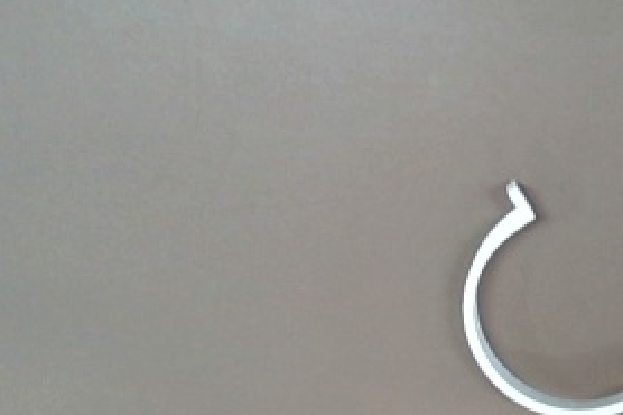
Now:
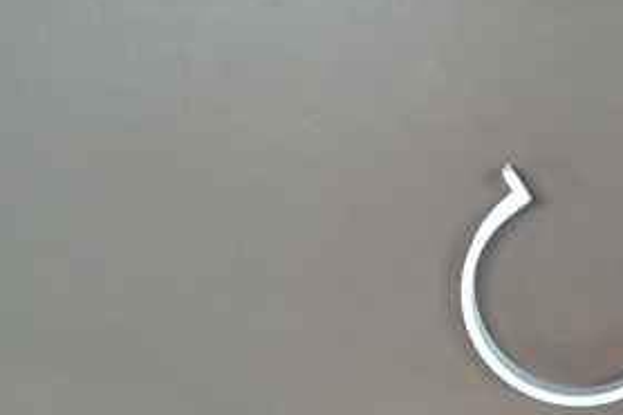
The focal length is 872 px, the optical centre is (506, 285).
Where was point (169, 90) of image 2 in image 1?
[182, 97]
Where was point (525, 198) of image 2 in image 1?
[529, 215]
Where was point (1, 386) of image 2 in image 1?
[8, 381]
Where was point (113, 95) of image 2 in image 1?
[126, 99]
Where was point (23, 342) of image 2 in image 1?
[31, 338]
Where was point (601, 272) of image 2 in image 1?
[601, 289]
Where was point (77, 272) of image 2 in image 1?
[86, 272]
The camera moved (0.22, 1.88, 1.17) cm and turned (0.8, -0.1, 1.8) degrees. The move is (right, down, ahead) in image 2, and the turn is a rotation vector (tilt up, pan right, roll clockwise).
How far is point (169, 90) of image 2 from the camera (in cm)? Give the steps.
Same point in image 1: (182, 97)
Lens distortion: small
With the camera's turn undone = (182, 97) rotated by (-0.8, 0.1, -1.8) degrees = (179, 120)
Parallax in y = 120 − 90 = 30 px
Pixels from centre = 120 − 285 = -165 px
Depth = (focal length × move down − pixels from centre × move ahead) ÷ parallax = (872 × 1.88 − (-165) × 1.17) ÷ 30 = (1639.36 − (-193.05)) ÷ 30 = 1832.41 ÷ 30 = 61.1 cm
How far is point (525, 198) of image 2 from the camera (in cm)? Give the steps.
Same point in image 1: (529, 215)
Lens distortion: small
With the camera's turn undone = (529, 215) rotated by (-0.8, 0.1, -1.8) degrees = (528, 227)
Parallax in y = 227 − 198 = 29 px
Pixels from centre = 227 − 285 = -58 px
Depth = (focal length × move down − pixels from centre × move ahead) ÷ parallax = (872 × 1.88 − (-58) × 1.17) ÷ 29 = (1639.36 − (-67.86)) ÷ 29 = 1707.22 ÷ 29 = 58.9 cm
